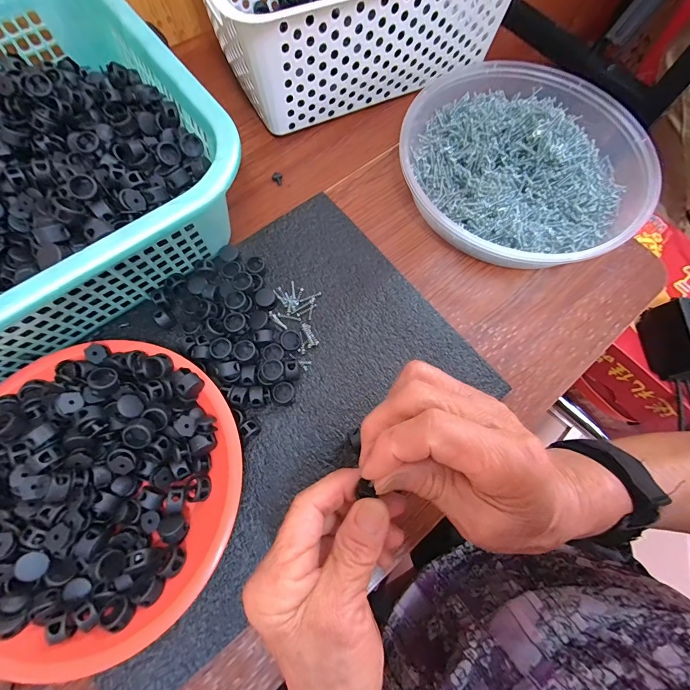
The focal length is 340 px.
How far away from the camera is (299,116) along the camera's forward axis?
0.349 m

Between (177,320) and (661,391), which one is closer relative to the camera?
(177,320)

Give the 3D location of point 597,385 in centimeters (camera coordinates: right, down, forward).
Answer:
(31.9, 5.1, 43.3)

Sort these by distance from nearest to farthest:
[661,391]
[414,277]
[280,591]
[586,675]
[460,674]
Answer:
1. [280,591]
2. [586,675]
3. [460,674]
4. [414,277]
5. [661,391]

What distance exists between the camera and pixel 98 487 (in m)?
0.221

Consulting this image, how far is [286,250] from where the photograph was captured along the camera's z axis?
31.3 cm

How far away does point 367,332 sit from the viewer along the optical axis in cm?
29.0

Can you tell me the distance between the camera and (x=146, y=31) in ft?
0.879

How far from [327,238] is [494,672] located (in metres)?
0.350

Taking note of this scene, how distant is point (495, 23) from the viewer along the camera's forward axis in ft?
1.161

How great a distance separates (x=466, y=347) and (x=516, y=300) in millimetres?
79

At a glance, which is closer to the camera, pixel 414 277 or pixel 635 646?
pixel 635 646

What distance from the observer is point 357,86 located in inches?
13.61

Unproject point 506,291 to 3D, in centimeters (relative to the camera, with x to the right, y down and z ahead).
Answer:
(15.2, -5.0, 32.1)

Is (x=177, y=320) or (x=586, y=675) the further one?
(x=177, y=320)

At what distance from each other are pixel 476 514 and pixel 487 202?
272mm

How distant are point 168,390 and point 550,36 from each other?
63.4cm

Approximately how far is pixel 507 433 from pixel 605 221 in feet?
0.961

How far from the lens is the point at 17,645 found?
20.0 cm

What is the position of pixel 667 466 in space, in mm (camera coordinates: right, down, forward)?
(200, 76, 213)

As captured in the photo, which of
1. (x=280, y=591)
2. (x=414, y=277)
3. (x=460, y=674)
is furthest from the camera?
(x=414, y=277)

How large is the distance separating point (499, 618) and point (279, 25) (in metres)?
0.471

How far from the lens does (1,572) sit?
20.0 cm
